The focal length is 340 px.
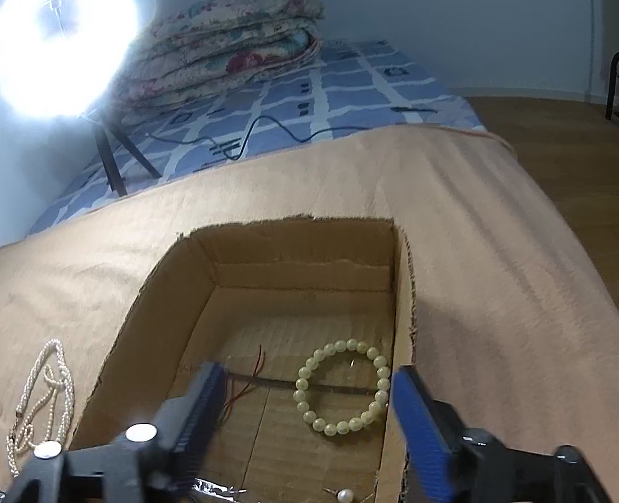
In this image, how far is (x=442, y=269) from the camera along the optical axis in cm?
25.3

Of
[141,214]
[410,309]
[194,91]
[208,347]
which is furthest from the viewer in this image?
[194,91]

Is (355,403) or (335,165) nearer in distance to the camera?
(355,403)

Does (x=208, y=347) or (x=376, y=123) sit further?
(x=376, y=123)

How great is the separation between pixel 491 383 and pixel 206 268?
23.0cm

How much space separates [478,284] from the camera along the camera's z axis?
23.4 centimetres

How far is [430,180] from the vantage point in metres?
0.343

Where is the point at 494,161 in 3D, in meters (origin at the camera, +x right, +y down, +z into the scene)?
(0.225, -0.115, 0.361)

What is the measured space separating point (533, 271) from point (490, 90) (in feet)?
5.078

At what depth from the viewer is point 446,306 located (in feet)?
0.747

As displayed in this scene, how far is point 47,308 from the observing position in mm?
345

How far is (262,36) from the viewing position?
0.839 metres

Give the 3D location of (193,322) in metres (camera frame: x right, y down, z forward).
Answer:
(-0.093, 0.056, 0.256)

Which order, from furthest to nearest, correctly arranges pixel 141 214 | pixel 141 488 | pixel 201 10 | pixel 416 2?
pixel 416 2
pixel 201 10
pixel 141 214
pixel 141 488

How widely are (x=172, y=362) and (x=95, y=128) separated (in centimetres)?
45.3

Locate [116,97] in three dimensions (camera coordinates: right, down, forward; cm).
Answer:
(-63.1, -52.5, 90.5)

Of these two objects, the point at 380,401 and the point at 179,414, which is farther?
the point at 380,401

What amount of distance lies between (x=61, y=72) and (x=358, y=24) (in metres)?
1.220

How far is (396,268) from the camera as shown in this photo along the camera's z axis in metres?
0.225

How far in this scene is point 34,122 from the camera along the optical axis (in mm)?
657

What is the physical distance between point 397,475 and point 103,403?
17.1 cm

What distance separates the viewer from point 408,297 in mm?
169

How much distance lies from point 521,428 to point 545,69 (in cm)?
182.6
